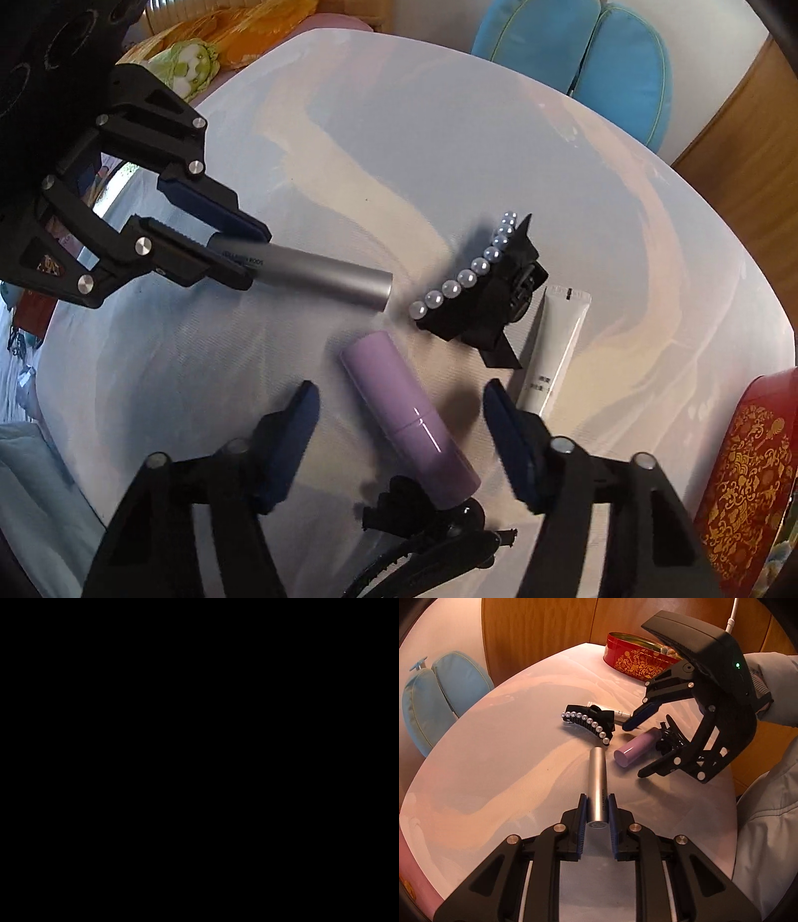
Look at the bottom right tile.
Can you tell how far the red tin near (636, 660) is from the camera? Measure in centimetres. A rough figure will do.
29 cm, roughly.
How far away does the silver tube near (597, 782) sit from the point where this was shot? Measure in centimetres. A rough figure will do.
Somewhere near 13 cm.
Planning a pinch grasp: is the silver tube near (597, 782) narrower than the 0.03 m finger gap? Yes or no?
Yes
